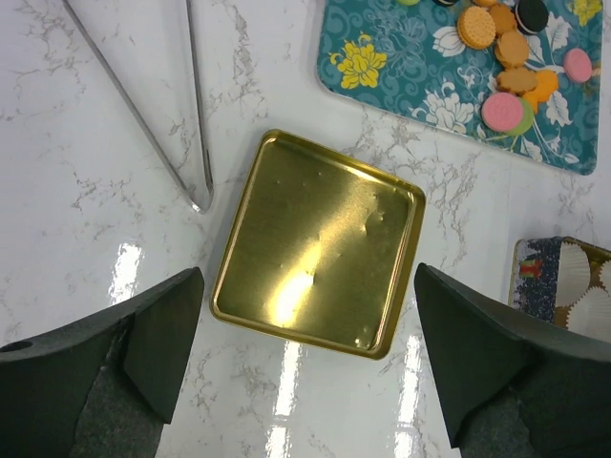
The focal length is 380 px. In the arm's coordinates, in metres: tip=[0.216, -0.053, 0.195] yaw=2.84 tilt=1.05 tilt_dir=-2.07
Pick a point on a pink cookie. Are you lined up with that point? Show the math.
Pink cookie: pixel (501, 109)
Where the gripper would land if it went straight down: (241, 279)
Gap right in the picture: about 0.283 m
Gap up in the picture: about 0.187 m
Picture right, in the arm's axes = (cos(yaw), sin(yaw)) = (cos(2.84), sin(2.84)) = (-0.955, 0.297)
Picture up, in the arm's axes = (-sin(yaw), cos(yaw)) = (-0.297, -0.955)
Move = gap right * picture right + gap up * picture up = 0.283 * (-0.955, 0.297) + 0.187 * (-0.297, -0.955) = (-0.326, -0.095) m
Goal = tip + move = (0.216, -0.053) + (-0.326, -0.095) = (-0.110, -0.148) m
Distance to move = sqrt((-0.326)^2 + (-0.095)^2) = 0.340 m
Lined up (within 0.02 m)? 0.340 >= 0.02, so no
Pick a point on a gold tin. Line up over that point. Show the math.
Gold tin: pixel (321, 248)
Where the gripper would land if it went straight down: (241, 279)
Gap right in the picture: about 0.074 m
Gap up in the picture: about 0.028 m
Picture right, in the arm's axes = (cos(yaw), sin(yaw)) = (cos(2.84), sin(2.84)) = (-0.955, 0.297)
Picture up, in the arm's axes = (-sin(yaw), cos(yaw)) = (-0.297, -0.955)
Move = gap right * picture right + gap up * picture up = 0.074 * (-0.955, 0.297) + 0.028 * (-0.297, -0.955) = (-0.079, -0.005) m
Goal = tip + move = (0.216, -0.053) + (-0.079, -0.005) = (0.137, -0.058) m
Distance to move = sqrt((-0.079)^2 + (-0.005)^2) = 0.079 m
Lined up before moving (within 0.02 m)? 0.079 >= 0.02, so no
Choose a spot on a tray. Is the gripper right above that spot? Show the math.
Tray: pixel (421, 75)
Where the gripper would land if it went straight down: (241, 279)
Gap right in the picture: about 0.188 m
Gap up in the picture: about 0.217 m
Picture right, in the arm's axes = (cos(yaw), sin(yaw)) = (cos(2.84), sin(2.84)) = (-0.955, 0.297)
Picture up, in the arm's axes = (-sin(yaw), cos(yaw)) = (-0.297, -0.955)
Move = gap right * picture right + gap up * picture up = 0.188 * (-0.955, 0.297) + 0.217 * (-0.297, -0.955) = (-0.244, -0.151) m
Goal = tip + move = (0.216, -0.053) + (-0.244, -0.151) = (-0.028, -0.204) m
Distance to move = sqrt((-0.244)^2 + (-0.151)^2) = 0.287 m
Lined up (within 0.02 m)? 0.287 >= 0.02, so no
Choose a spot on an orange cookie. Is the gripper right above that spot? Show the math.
Orange cookie: pixel (512, 47)
Where the gripper would land if it went straight down: (241, 279)
Gap right in the picture: about 0.302 m
Gap up in the picture: about 0.264 m
Picture right, in the arm's axes = (cos(yaw), sin(yaw)) = (cos(2.84), sin(2.84)) = (-0.955, 0.297)
Picture up, in the arm's axes = (-sin(yaw), cos(yaw)) = (-0.297, -0.955)
Move = gap right * picture right + gap up * picture up = 0.302 * (-0.955, 0.297) + 0.264 * (-0.297, -0.955) = (-0.367, -0.162) m
Goal = tip + move = (0.216, -0.053) + (-0.367, -0.162) = (-0.151, -0.215) m
Distance to move = sqrt((-0.367)^2 + (-0.162)^2) = 0.401 m
Lined up (within 0.02 m)? 0.401 >= 0.02, so no
